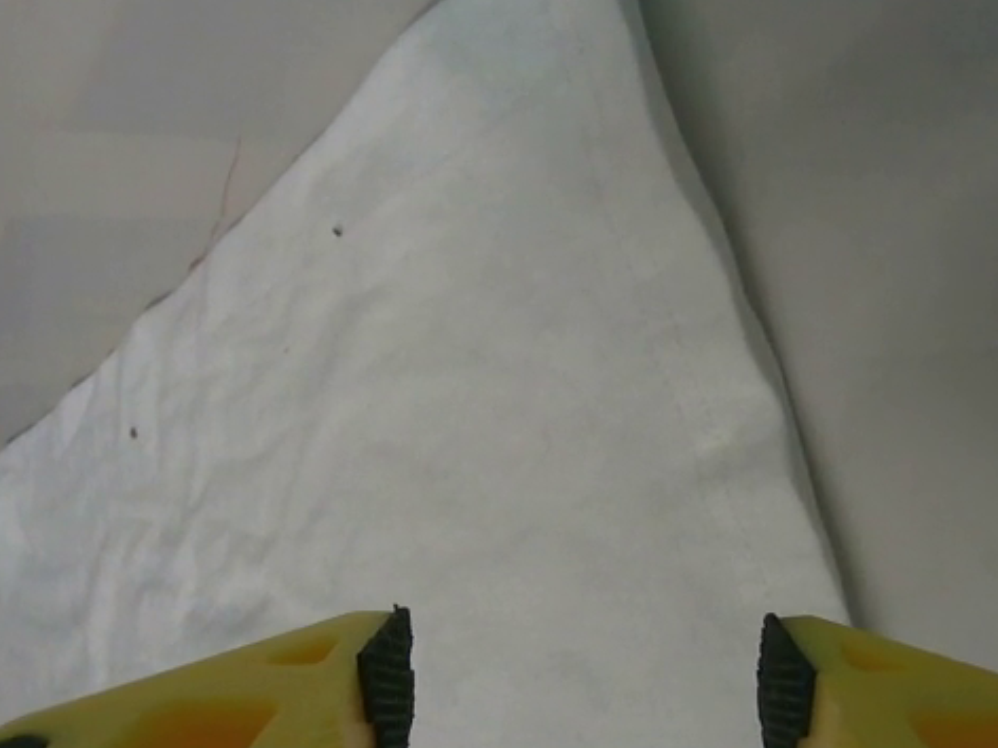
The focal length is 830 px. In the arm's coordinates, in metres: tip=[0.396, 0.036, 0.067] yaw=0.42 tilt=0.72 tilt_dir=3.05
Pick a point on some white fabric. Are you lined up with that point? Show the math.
White fabric: at (459, 387)
Where the gripper would land if lowered vertically: (782, 529)
Gap right in the picture ≈ -0.074 m
Gap up in the picture ≈ 0.016 m
Picture right, in the arm's axes = (cos(yaw), sin(yaw)) = (cos(0.42), sin(0.42)) = (0.913, 0.408)
Picture up, in the arm's axes = (-sin(yaw), cos(yaw)) = (-0.408, 0.913)
Move = gap right × picture right + gap up × picture up = -0.074 × (0.913, 0.408) + 0.016 × (-0.408, 0.913) = (-0.074, -0.016) m
Goal = tip + move = (0.396, 0.036) + (-0.074, -0.016) = (0.322, 0.020) m
Length of the move = √((-0.074)² + (-0.016)²) = 0.076 m
Lined up (within 0.02 m)? 0.076 ≥ 0.02, so no
